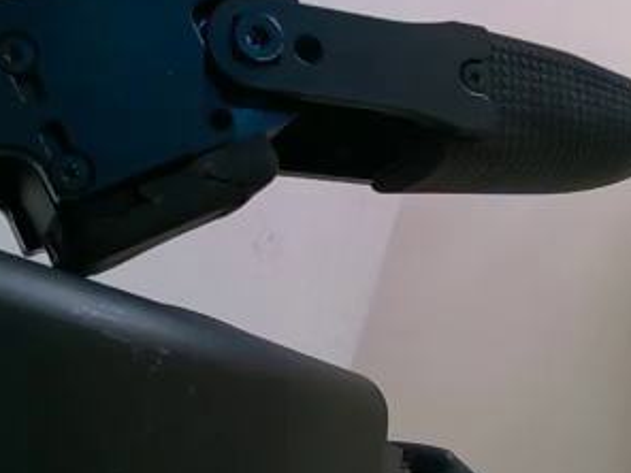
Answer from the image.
Q1. What's the distance from my viewpoint to the spot at x=310, y=194?
A: 30 cm B: 50 cm
A1. B

Q2. Find the depth of the spot at x=39, y=410.
A: 14 cm B: 6 cm C: 4 cm D: 9 cm
A2. B

Q3. Tell me how far into the scene the spot at x=544, y=124 sits, measured from the camera.
A: 10 cm B: 7 cm
A3. A

